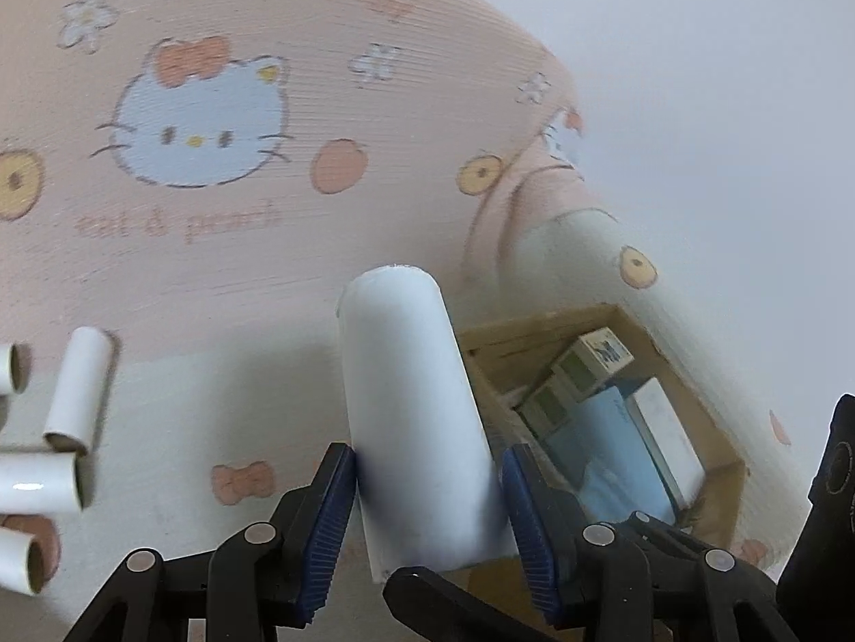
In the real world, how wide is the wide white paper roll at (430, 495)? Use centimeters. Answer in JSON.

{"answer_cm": 3.9}

